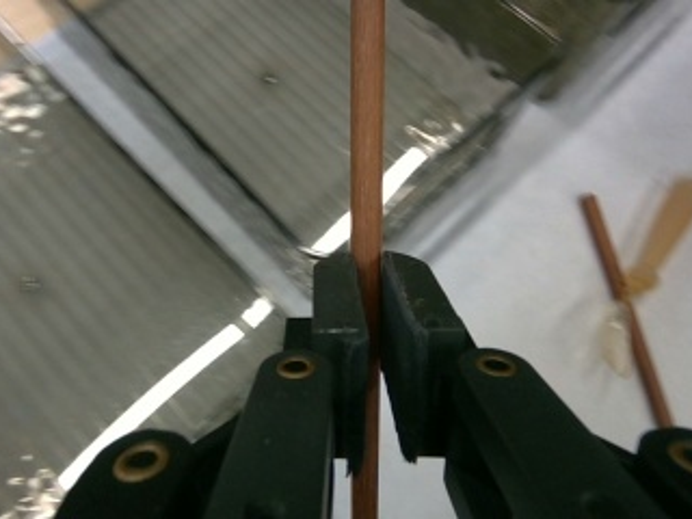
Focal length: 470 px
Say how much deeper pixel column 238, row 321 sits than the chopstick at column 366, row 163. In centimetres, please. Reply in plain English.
How much farther pixel column 238, row 321 is than the chopstick at column 366, row 163 from the camera: 14.6 cm.
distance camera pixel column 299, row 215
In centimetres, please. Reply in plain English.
Pixel column 299, row 215 sits 25.8 cm from the camera.
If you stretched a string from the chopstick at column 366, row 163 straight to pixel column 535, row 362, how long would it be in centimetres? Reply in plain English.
The real-world distance between the chopstick at column 366, row 163 and pixel column 535, row 362 is approximately 18.9 cm.
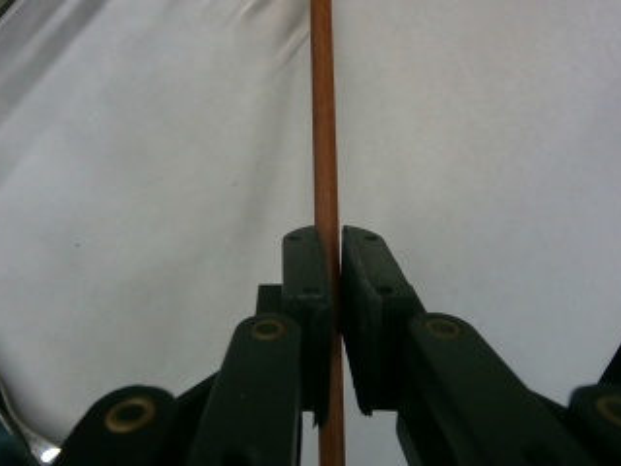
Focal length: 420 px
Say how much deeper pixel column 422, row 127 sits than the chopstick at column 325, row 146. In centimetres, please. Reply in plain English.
How much farther pixel column 422, row 127 is than the chopstick at column 325, row 146 from the camera: 5.6 cm.
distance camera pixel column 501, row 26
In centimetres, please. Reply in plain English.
Pixel column 501, row 26 sits 16.1 cm from the camera.
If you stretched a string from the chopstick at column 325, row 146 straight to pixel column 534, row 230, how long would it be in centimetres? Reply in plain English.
The real-world distance between the chopstick at column 325, row 146 and pixel column 534, row 230 is approximately 9.7 cm.
